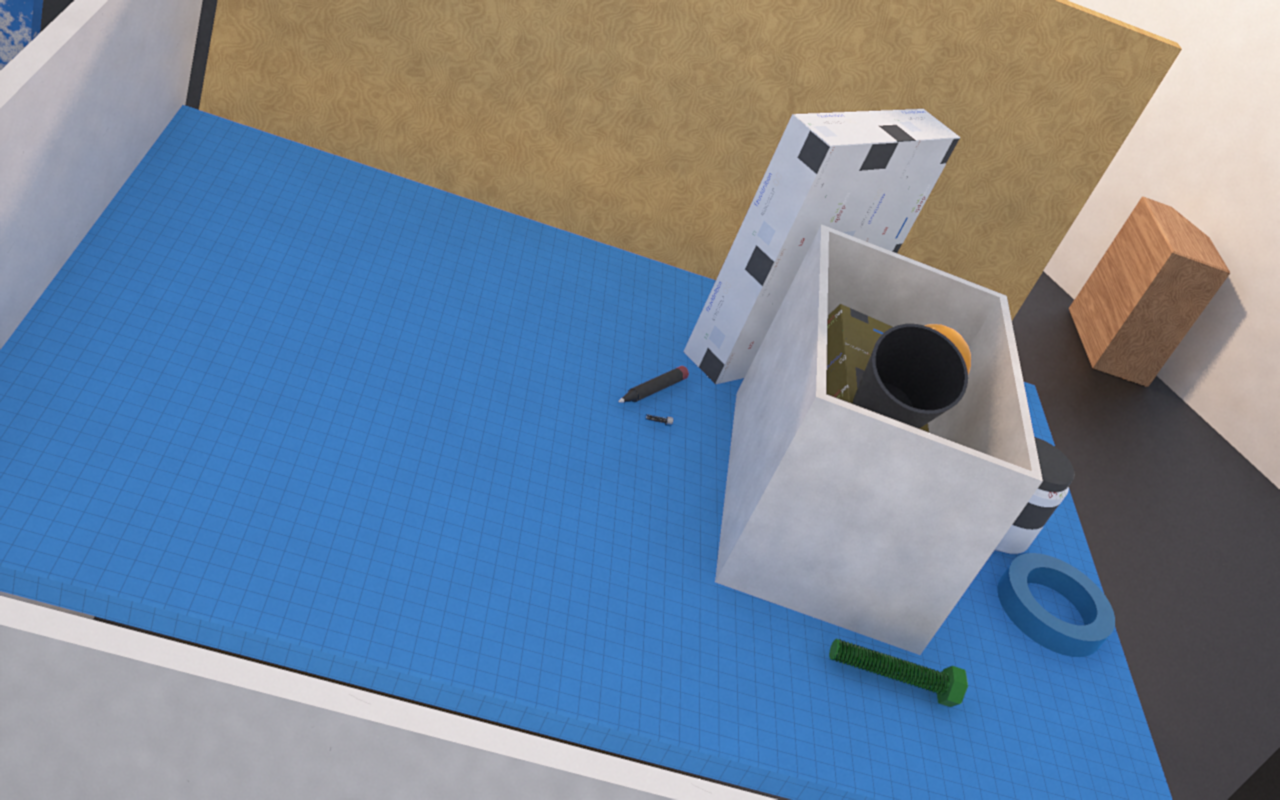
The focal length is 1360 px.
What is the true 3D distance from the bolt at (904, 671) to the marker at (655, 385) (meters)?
About 0.39 m.
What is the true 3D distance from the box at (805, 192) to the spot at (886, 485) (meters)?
About 0.33 m.
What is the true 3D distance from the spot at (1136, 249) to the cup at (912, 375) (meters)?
About 2.69 m.
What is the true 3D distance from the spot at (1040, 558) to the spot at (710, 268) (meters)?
About 0.64 m.
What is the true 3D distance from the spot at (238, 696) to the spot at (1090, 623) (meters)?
About 0.87 m.
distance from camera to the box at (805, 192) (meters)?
About 1.32 m.
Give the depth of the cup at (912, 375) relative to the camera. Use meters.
About 1.23 m.
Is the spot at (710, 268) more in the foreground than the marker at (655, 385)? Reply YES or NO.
NO.
